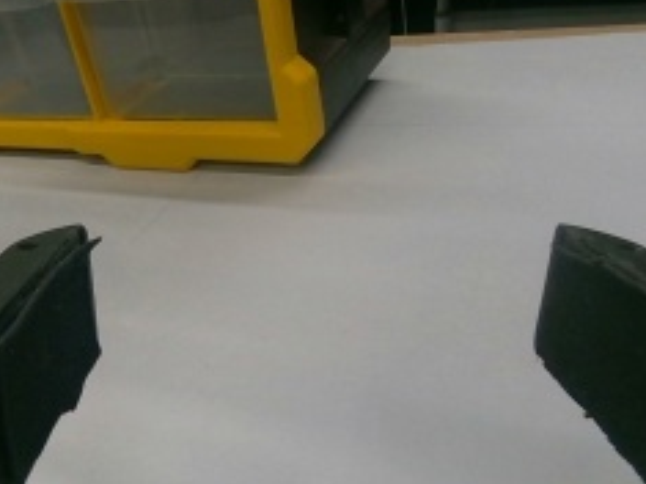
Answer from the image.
From this vantage point, how far off is the point at (x=224, y=218)?
About 28.0 cm

So how far away from us is the point at (x=606, y=446) in this picture?
About 16.2 cm

What distance is there between the point at (x=204, y=188) and the point at (x=347, y=433)?
About 17.1 cm

